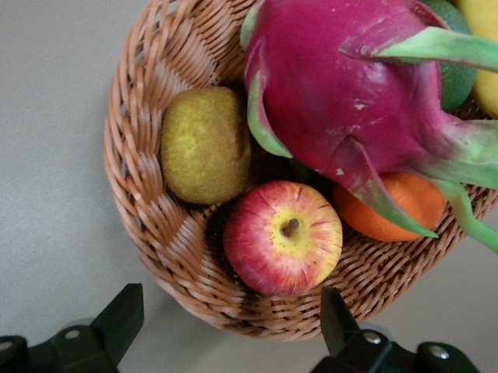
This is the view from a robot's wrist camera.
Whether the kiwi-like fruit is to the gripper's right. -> no
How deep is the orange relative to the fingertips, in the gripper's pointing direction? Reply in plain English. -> 3.0 centimeters along the approach axis.
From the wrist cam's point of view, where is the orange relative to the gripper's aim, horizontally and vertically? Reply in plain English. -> The offset is 11.5 centimeters to the right and 5.3 centimeters up.
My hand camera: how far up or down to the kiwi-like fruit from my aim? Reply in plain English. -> 8.6 centimeters up relative to the gripper axis.
